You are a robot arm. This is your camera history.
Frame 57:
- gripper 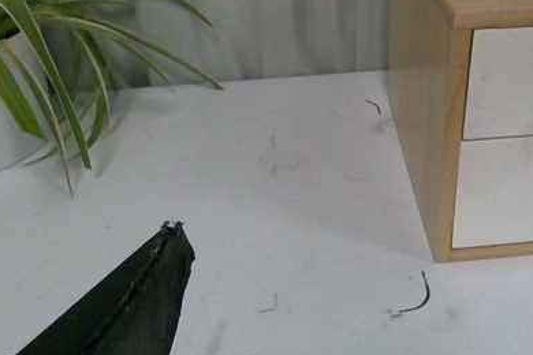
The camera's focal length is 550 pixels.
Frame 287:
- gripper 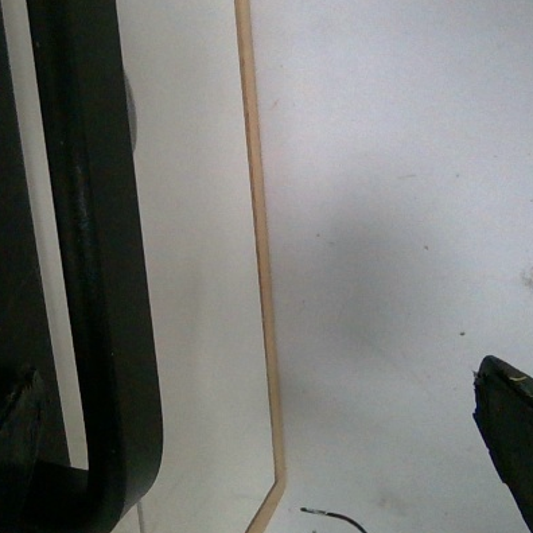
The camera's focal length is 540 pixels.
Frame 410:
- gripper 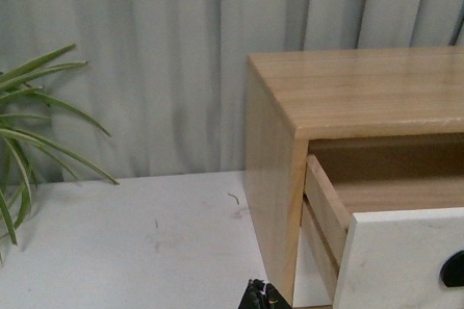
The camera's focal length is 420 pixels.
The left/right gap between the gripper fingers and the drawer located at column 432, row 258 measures 13.0 cm to the right.
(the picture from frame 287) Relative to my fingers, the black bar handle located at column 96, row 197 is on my left.
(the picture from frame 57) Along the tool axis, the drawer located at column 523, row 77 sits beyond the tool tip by 23.3 cm.
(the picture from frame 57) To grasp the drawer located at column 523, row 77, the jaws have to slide right.
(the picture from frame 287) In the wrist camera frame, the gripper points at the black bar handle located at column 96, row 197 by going up.
